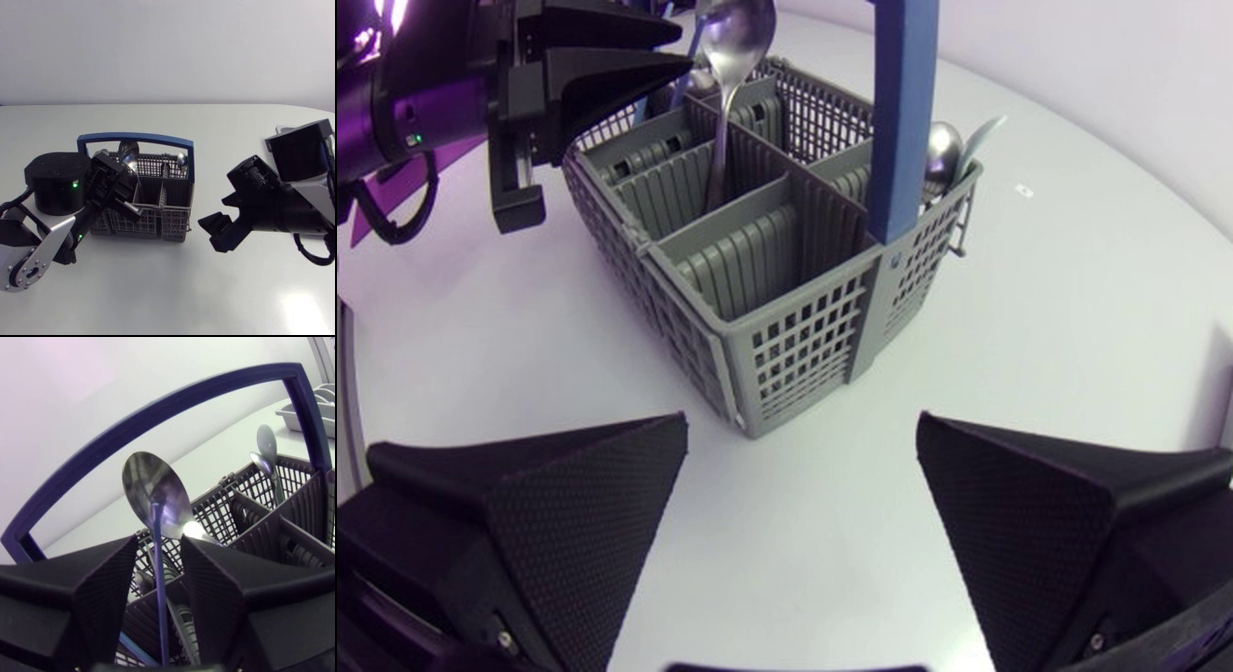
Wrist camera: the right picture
(1) is the basket at (x=808, y=336) further away than 30 cm from cam
Write 1 for yes and 0 for no.
Solution: 0
(2) From the camera, how far is point (x=1143, y=429), in centimeters?
Solution: 21.7 cm
(3) Kindly provide the distance between point (x=501, y=610) and the basket at (x=808, y=336). [centimeters]
Solution: 14.0 cm
(4) Point (x=684, y=523) is how far from the camera, in centimeters?
Solution: 20.4 cm
(5) How much deeper does point (x=1047, y=209) sit in the image than point (x=856, y=511), in centimeters?
Solution: 13.0 cm
(6) For this image, determine the depth of point (x=501, y=610). [centimeters]
Solution: 3.8 cm
(7) I'm trying to tell which is farther from the camera, point (x=1077, y=58) or point (x=815, y=457).
Solution: point (x=1077, y=58)
